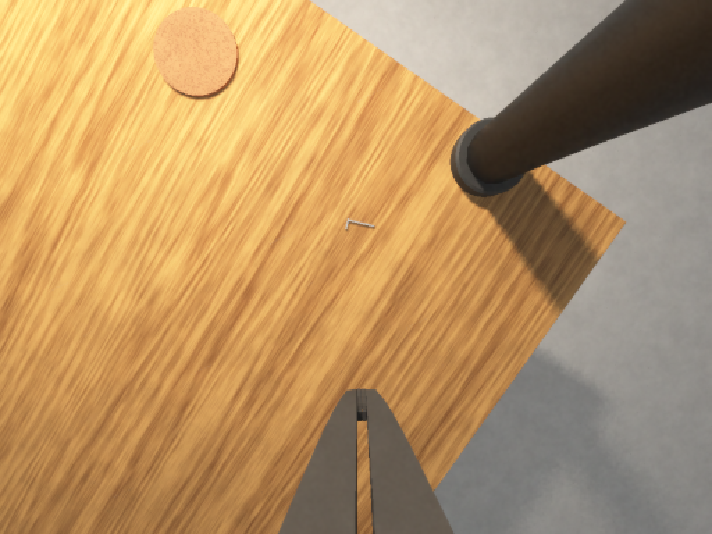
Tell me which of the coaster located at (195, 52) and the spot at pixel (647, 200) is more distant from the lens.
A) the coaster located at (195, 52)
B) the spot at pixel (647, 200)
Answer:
B) the spot at pixel (647, 200)
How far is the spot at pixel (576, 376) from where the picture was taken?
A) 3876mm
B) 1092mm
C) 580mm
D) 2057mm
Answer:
B) 1092mm
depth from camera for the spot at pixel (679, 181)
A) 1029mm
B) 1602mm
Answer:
A) 1029mm
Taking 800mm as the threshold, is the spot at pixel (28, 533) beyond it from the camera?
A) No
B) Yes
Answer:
A) No
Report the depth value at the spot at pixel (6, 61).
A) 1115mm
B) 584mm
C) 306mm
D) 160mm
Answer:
C) 306mm
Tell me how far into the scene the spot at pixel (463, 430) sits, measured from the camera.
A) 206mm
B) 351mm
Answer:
B) 351mm
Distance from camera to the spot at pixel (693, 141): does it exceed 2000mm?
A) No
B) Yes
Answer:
A) No
